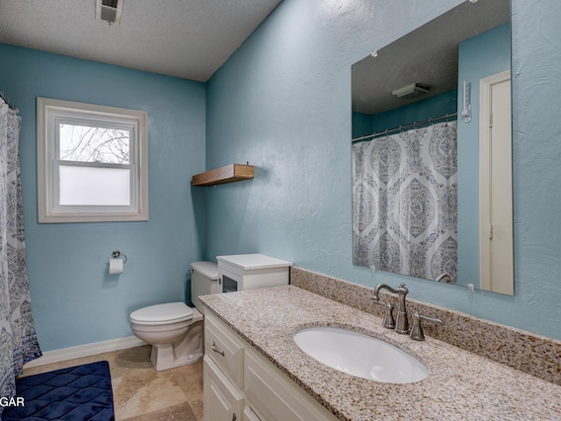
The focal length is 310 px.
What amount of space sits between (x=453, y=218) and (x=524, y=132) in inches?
12.5

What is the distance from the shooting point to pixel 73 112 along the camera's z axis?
2705 mm

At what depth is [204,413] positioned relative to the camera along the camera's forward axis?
4.92 feet

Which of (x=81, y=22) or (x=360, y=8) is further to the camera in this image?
(x=81, y=22)

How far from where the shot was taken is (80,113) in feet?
8.99

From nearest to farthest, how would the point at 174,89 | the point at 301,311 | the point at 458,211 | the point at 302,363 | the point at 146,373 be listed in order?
1. the point at 302,363
2. the point at 458,211
3. the point at 301,311
4. the point at 146,373
5. the point at 174,89

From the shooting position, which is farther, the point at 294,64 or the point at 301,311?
the point at 294,64

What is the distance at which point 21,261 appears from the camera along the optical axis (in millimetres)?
2340

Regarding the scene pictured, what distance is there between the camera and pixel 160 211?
3.05 m

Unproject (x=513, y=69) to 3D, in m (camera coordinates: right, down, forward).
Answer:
(0.67, -0.40, 0.93)

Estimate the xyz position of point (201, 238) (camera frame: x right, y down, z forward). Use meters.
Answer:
(-0.83, 0.30, 3.26)

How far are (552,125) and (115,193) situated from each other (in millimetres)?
3088

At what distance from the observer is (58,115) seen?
2668 mm

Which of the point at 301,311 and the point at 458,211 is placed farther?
the point at 301,311

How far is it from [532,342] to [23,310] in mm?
3097

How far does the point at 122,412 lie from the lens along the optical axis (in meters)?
1.92

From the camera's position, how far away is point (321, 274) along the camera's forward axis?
164 centimetres

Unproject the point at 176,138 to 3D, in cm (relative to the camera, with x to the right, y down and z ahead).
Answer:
(-106, -73, 313)

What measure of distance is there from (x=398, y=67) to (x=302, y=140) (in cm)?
65

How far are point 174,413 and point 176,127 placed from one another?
245 cm

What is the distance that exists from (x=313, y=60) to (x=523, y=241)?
1.33 meters

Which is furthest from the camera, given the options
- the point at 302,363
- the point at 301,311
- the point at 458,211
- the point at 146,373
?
the point at 146,373

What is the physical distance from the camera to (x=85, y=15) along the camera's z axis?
2.11 meters
